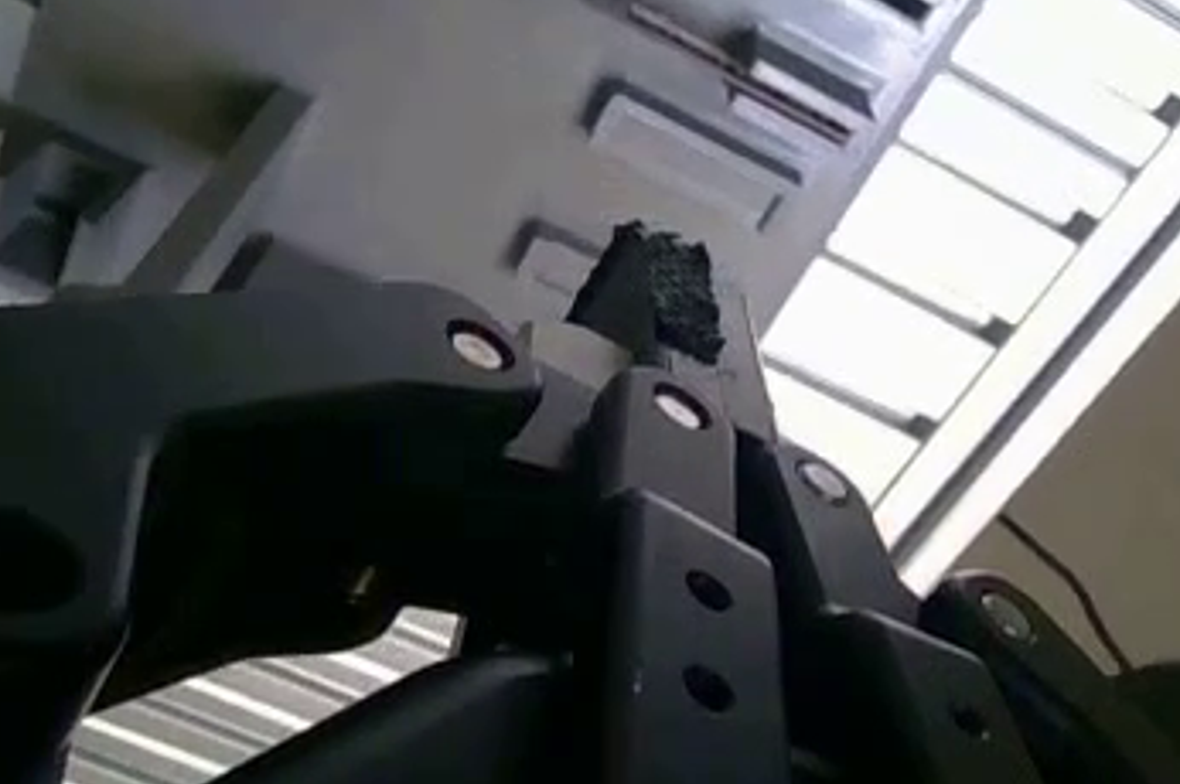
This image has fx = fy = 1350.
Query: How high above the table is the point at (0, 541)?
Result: 11.7 inches
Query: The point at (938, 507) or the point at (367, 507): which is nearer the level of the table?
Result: the point at (938, 507)
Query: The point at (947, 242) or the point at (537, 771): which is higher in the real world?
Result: the point at (537, 771)
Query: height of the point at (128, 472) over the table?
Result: 11.4 inches
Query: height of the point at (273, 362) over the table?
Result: 10.7 inches
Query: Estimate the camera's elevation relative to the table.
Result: 13.9 inches
